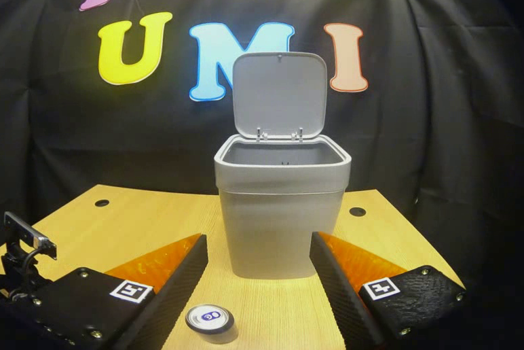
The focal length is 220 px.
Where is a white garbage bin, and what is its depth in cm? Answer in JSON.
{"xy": [282, 166], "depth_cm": 26.6}
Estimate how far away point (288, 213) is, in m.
0.289
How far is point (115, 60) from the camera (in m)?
0.573
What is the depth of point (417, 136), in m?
0.723
